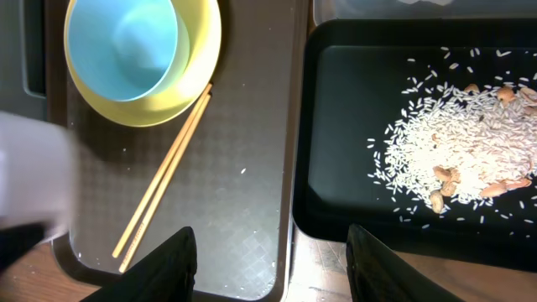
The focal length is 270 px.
horizontal and vertical end effector correction for the black tray at (358, 70) - Right 9 centimeters, then up 3 centimeters.
jaw tips to the yellow plate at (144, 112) forward along the gripper's axis - 22 centimeters.
fingertip distance (the light blue bowl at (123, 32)) - 31 centimeters.
the yellow plate side-to-side offset from the gripper axis - Left 14 centimeters.
fingers to the black tray at (358, 70) forward along the gripper's axis - 19 centimeters.
